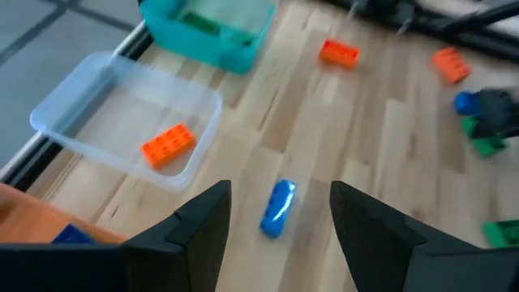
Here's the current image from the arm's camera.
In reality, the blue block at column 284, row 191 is 1 inch wide.
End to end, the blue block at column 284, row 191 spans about 3 inches.
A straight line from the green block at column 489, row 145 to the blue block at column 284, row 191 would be 13 inches long.
